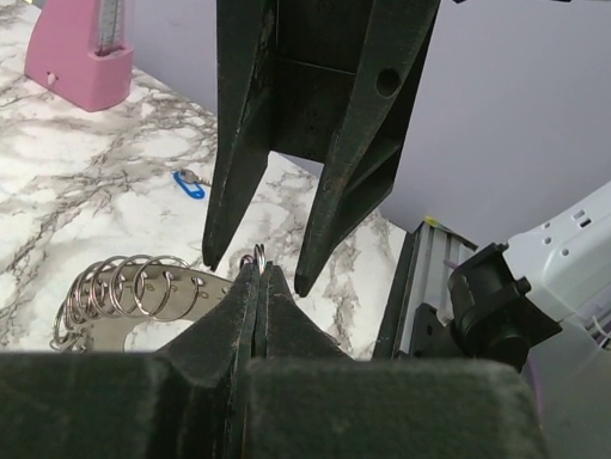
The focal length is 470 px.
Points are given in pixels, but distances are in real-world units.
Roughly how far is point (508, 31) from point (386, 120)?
1.618 ft

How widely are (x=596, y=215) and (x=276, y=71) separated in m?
0.287

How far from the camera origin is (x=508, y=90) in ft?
2.021

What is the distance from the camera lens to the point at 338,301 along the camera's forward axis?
1.675ft

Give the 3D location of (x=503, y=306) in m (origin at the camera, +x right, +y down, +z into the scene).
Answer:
(0.156, 0.061, 0.378)

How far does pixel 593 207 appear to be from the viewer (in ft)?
1.196

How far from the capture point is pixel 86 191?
1.502 ft

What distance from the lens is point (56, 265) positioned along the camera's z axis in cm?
37.8

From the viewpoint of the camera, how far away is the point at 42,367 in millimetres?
33

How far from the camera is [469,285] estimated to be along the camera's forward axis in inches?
16.41

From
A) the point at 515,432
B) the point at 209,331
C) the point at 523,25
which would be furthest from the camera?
the point at 523,25

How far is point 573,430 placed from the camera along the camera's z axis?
1.709 feet

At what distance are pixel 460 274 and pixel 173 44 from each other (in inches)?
21.80

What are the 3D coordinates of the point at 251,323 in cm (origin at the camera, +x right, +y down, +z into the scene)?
(-1.1, 1.9, 9.7)

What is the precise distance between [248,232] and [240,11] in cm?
37.1

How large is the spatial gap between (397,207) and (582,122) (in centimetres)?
27.0

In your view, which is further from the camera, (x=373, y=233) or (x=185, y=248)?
(x=373, y=233)

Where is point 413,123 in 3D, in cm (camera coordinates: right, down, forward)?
(15.3, -15.1, 67.3)

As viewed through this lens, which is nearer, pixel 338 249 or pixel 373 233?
pixel 338 249

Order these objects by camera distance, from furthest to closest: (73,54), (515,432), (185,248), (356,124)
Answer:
(73,54) → (185,248) → (356,124) → (515,432)

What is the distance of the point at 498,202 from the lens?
693mm

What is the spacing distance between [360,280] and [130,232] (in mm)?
264

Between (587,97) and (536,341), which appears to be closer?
(536,341)
